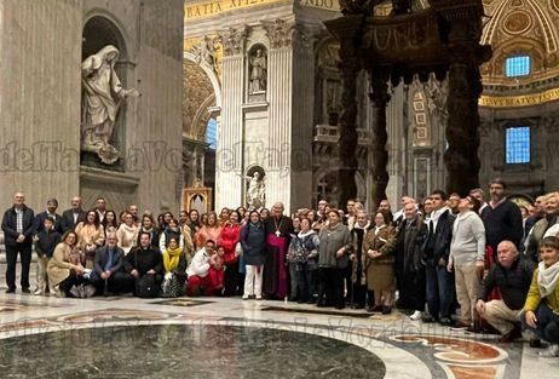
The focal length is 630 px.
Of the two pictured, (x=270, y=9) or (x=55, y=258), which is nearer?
(x=55, y=258)

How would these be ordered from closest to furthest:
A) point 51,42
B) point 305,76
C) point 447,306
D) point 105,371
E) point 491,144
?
point 105,371 → point 447,306 → point 51,42 → point 305,76 → point 491,144

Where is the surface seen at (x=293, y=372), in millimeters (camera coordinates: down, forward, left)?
(1252, 4324, -96)

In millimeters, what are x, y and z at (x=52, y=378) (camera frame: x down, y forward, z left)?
(1206, 4055, 1449)

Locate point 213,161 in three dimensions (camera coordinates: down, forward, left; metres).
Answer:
(-1.38, 31.55, 3.28)

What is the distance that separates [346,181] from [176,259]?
4.11 meters

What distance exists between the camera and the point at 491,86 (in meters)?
39.6

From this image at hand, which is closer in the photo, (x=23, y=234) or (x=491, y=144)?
(x=23, y=234)

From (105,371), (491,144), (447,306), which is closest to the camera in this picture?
(105,371)

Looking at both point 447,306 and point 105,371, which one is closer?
point 105,371

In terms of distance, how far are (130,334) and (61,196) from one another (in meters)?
6.28

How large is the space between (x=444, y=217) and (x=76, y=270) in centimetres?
507

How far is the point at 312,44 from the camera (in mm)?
23469

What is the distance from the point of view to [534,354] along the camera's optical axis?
17.0ft

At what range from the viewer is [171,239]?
30.8 feet

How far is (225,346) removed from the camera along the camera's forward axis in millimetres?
5207

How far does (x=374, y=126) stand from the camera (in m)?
13.3

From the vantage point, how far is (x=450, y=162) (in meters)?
10.6

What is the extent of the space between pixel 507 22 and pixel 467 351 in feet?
121

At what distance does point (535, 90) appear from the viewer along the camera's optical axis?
126 feet

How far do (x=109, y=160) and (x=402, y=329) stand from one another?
8.03 m

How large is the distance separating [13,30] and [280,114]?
42.2ft

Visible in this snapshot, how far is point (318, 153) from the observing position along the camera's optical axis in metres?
23.3
